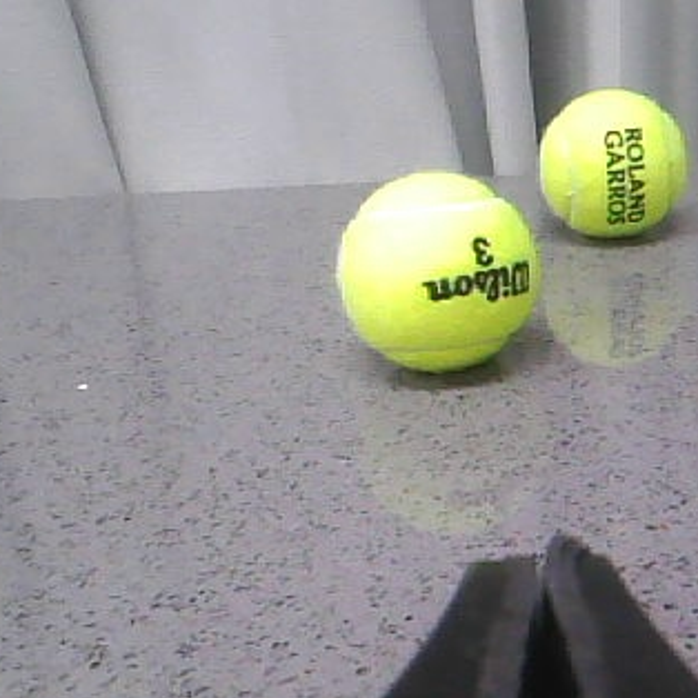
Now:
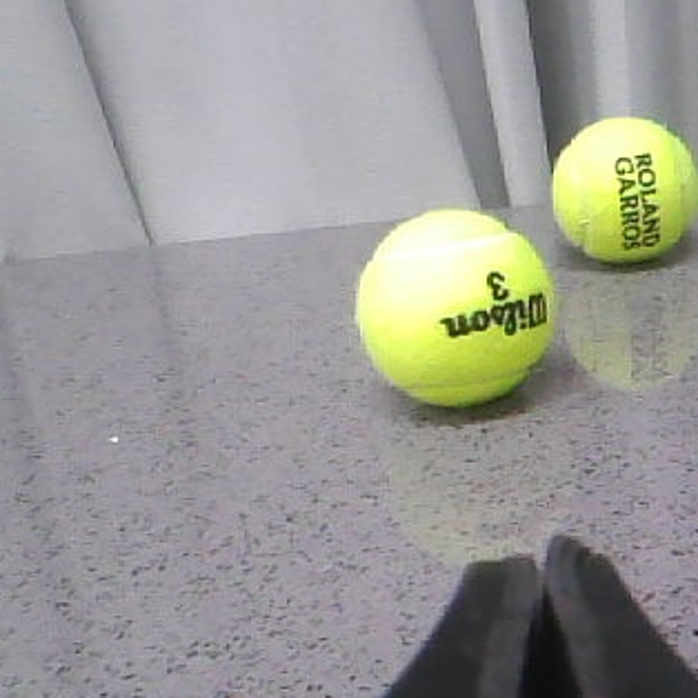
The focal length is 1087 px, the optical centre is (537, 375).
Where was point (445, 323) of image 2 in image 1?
[428, 286]
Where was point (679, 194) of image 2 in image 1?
[666, 171]
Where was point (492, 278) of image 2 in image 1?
[477, 244]
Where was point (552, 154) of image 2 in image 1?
[540, 126]
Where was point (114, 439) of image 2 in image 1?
[82, 386]
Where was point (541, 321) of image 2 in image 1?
[523, 289]
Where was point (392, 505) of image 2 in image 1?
[365, 467]
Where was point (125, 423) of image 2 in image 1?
[94, 371]
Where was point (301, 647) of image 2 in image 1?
[267, 604]
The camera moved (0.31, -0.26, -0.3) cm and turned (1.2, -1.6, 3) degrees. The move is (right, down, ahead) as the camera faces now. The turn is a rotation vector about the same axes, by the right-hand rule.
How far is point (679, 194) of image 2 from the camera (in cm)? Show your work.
Same point in image 1: (666, 171)
Lens distortion: small
With the camera's turn undone = (666, 171) rotated by (-1.2, 1.6, -3) degrees = (686, 187)
Parallax in x = 686 - 679 = 7 px, too small to triangulate
Depth ≈ 49.2 cm
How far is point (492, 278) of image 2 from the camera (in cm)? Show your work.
Same point in image 1: (477, 244)
Lens distortion: small
With the camera's turn undone = (477, 244) rotated by (-1.2, 1.6, -3) degrees = (501, 270)
Parallax in x = 501 - 492 = 9 px, too small to triangulate
Depth ≈ 35.3 cm
